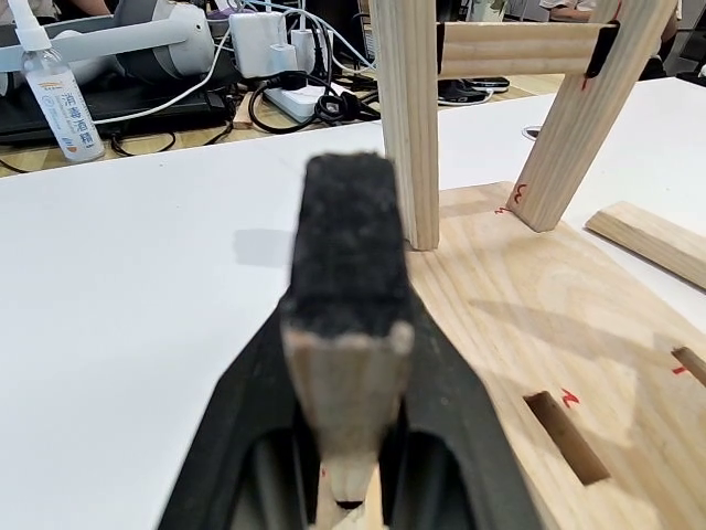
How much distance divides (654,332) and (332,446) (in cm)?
18.5

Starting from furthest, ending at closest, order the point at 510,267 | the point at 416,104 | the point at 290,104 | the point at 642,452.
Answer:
the point at 290,104 → the point at 510,267 → the point at 416,104 → the point at 642,452

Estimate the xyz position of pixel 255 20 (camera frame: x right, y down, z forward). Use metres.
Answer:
(-0.142, -0.377, 0.498)

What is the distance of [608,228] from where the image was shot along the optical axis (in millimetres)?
254

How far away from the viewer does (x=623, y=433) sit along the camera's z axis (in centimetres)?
13.0

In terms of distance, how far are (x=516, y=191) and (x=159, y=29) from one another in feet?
1.691

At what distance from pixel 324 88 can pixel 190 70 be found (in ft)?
0.669

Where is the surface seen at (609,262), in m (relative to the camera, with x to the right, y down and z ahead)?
(0.156, -0.007, 0.202)

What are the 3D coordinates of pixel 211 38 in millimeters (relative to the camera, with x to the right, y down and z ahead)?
(-211, -356, 506)

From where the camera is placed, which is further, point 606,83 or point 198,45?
point 198,45

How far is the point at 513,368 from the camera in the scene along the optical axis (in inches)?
5.78

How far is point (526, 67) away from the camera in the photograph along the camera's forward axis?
0.182 m

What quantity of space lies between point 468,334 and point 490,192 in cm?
13.6

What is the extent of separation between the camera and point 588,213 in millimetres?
270

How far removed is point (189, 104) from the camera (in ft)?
1.556

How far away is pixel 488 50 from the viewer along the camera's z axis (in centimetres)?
17.0

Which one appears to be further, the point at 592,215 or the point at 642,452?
the point at 592,215

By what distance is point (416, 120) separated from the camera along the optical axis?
0.164 metres

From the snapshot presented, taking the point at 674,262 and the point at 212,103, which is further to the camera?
the point at 212,103

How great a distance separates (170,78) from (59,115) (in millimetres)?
204

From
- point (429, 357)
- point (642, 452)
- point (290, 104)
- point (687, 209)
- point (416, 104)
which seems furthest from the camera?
point (290, 104)

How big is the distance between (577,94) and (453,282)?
133mm

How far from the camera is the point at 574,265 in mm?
198
